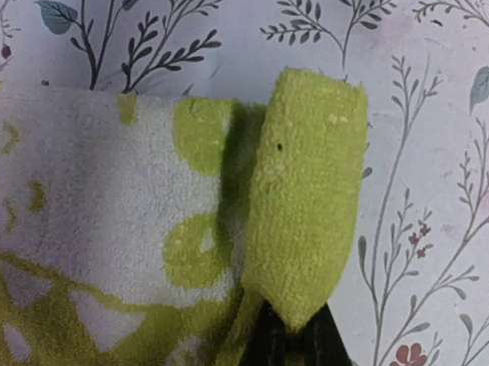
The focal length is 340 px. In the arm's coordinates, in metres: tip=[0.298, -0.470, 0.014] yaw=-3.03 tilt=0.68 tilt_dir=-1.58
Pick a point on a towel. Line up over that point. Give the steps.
Towel: pixel (142, 219)
Spot straight below the gripper: (295, 312)
Error right in the image ≈ -0.044 m
Error up in the image ≈ 0.027 m
Image right, in the arm's axes = (cos(yaw), sin(yaw)) = (cos(-3.03), sin(-3.03)) = (-0.994, -0.111)
Image up, in the arm's axes = (-sin(yaw), cos(yaw)) = (0.111, -0.994)
Move = error right × image right + error up × image up = -0.044 × (-0.994, -0.111) + 0.027 × (0.111, -0.994) = (0.047, -0.022) m
New position = tip + move = (0.298, -0.470) + (0.047, -0.022) = (0.345, -0.492) m
Distance to move = √(0.047² + (-0.022)²) = 0.052 m
Lined up before moving (within 0.02 m)? 0.052 ≥ 0.02, so no
